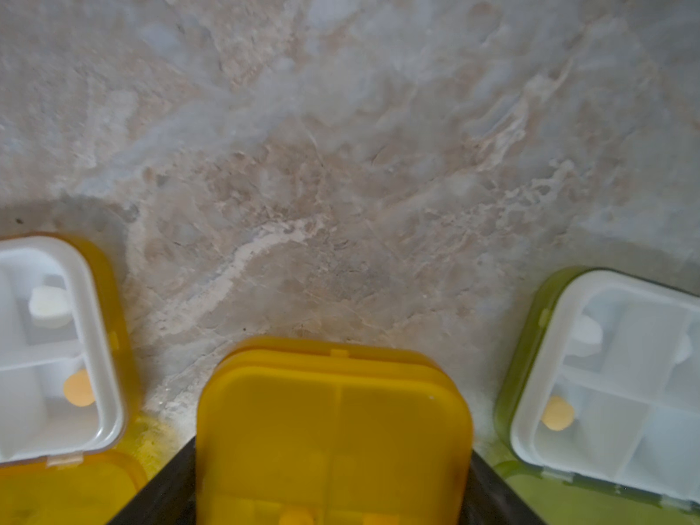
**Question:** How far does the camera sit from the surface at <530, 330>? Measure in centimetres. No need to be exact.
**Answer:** 11 cm.

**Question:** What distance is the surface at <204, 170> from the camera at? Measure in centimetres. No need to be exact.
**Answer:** 10 cm.

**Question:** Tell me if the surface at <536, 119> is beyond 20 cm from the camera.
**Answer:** Nope.

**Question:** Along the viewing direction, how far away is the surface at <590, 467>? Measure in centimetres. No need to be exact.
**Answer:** 11 cm.

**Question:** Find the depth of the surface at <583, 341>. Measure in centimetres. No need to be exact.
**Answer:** 11 cm.

